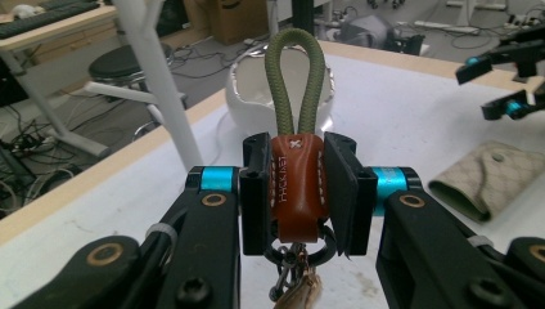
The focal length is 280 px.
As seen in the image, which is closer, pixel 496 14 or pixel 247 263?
pixel 247 263

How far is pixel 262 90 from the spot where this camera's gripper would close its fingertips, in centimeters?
28.9

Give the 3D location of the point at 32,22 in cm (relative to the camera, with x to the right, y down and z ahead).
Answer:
(-91.9, -50.5, 106.3)

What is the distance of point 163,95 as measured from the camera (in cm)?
23.0

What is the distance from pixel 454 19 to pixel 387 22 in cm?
95.1

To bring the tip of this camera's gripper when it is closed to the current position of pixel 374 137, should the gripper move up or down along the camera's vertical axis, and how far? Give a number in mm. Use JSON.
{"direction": "up", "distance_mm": 31}

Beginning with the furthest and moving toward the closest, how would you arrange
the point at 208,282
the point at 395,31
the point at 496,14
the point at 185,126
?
1. the point at 496,14
2. the point at 395,31
3. the point at 185,126
4. the point at 208,282

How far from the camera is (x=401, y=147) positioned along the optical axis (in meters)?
0.359

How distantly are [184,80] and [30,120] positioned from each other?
3.176 ft

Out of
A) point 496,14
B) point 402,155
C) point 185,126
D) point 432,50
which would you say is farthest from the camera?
point 496,14

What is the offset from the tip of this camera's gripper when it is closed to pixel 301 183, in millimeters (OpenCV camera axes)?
(0, 2, -20)

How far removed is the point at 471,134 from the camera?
0.366m

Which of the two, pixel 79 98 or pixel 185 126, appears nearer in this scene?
pixel 185 126

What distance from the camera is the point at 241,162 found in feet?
1.127

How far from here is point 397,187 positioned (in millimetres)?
81

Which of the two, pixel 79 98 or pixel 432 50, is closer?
pixel 79 98

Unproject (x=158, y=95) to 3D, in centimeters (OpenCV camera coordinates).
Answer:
(-9.4, -4.8, 22.9)

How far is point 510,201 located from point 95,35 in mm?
1871

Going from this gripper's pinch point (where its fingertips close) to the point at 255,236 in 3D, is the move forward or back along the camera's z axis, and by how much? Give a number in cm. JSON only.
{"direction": "back", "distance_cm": 3.2}

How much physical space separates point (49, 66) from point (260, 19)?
5.661 feet

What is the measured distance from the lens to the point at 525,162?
0.915ft

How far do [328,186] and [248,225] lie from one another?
0.032m

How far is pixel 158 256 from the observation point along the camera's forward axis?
6.3cm

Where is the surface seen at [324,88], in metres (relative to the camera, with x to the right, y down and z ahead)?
(0.064, -0.082, 0.347)

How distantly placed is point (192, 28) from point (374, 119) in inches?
98.87

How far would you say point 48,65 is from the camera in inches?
54.36

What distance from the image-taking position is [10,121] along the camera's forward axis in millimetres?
1751
